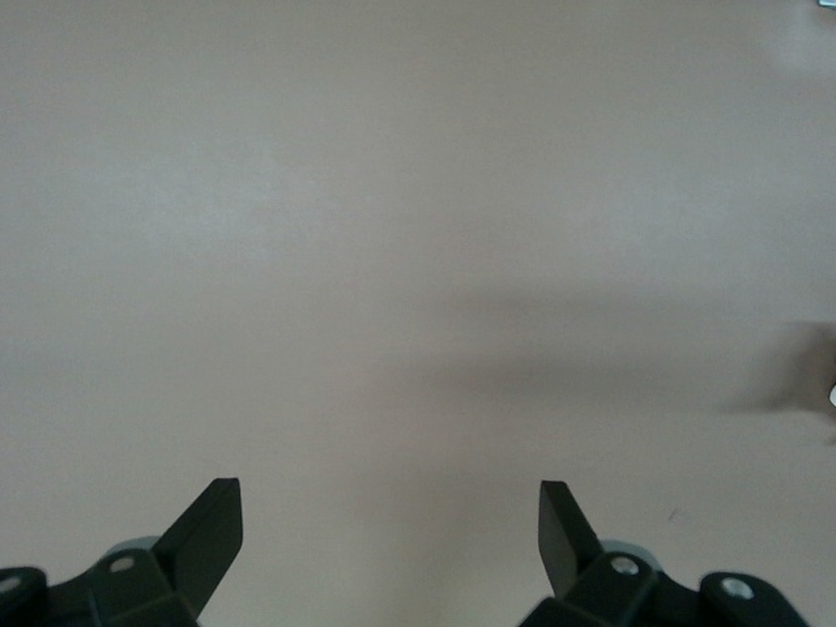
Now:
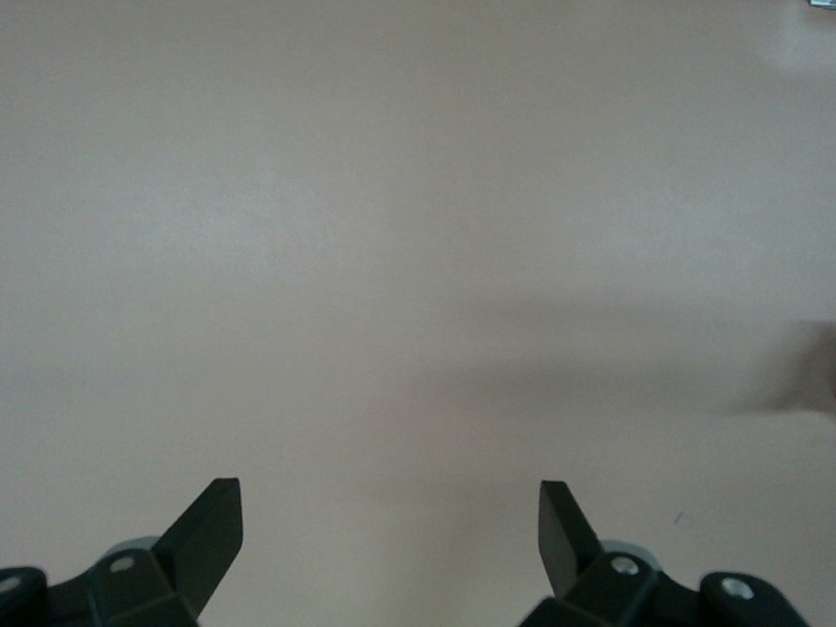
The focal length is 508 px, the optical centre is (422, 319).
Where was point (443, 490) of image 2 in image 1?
[441, 487]
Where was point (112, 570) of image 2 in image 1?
on the gripper
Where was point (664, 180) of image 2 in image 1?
[669, 178]
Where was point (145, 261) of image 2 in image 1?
[137, 250]
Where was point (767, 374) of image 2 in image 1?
[764, 374]
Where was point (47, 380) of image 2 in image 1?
[32, 372]
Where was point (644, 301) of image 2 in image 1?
[646, 299]
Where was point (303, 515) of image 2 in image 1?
[298, 512]
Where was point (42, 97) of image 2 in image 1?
[28, 73]
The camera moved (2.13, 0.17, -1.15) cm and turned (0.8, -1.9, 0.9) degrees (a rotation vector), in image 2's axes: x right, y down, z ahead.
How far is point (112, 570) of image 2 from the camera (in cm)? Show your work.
Same point in image 1: it moves with the camera, so can't triangulate
Estimated depth ≈ 10.3 cm
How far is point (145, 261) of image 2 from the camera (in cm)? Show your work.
Same point in image 1: (137, 250)
Lens distortion: small
Without the rotation = (137, 250) rotated by (-0.8, 1.9, -0.9) degrees = (158, 263)
Disparity in x = 158 − 145 = 13 px
Pixels from centre = 158 − 422 = -264 px
Depth = (focal length × move right − pixels from centre × move ahead) ÷ disparity = (508 × 2.13 − (-264) × (-1.15)) ÷ 13 = (1082.04 − 303.6) ÷ 13 = 778.44 ÷ 13 = 59.9 cm
